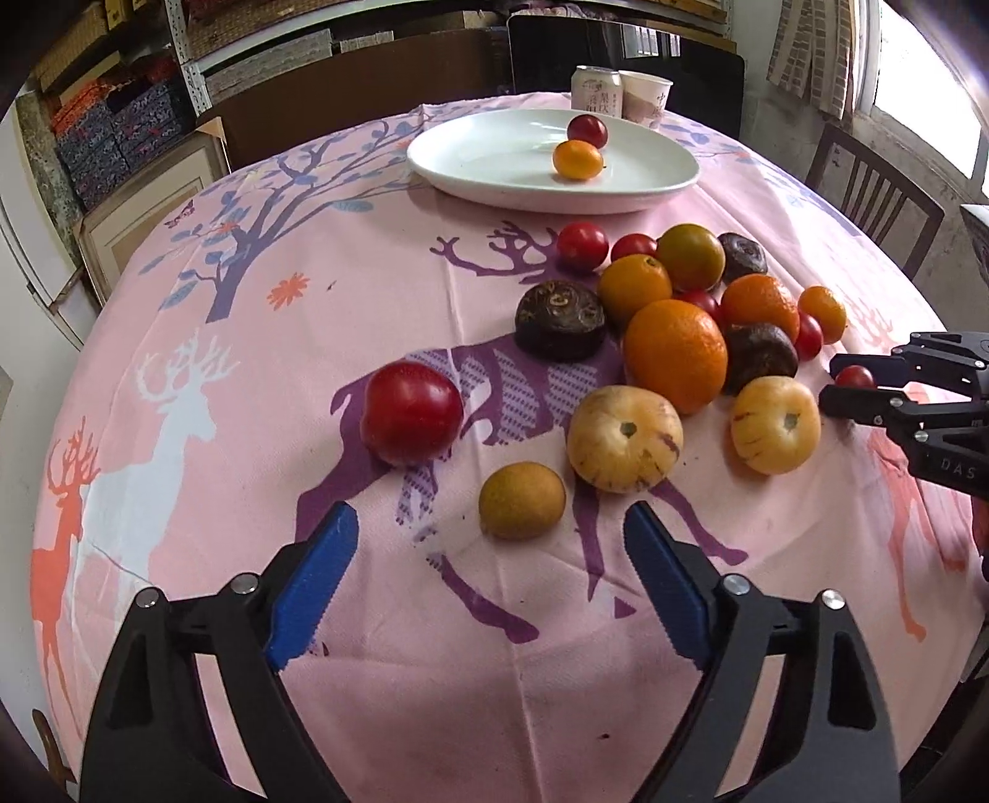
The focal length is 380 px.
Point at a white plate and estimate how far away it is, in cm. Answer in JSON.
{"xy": [489, 157], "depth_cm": 30.8}
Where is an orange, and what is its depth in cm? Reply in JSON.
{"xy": [674, 349], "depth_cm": 12.7}
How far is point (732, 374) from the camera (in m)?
0.140
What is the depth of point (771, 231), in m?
0.237
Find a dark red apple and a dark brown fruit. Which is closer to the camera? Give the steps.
Dark red apple: at (413, 408), depth ≈ 12.7 cm
Dark brown fruit: at (557, 319), depth ≈ 16.1 cm
Compare the depths: 12.7 < 16.1
Answer: dark red apple
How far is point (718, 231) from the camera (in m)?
0.239
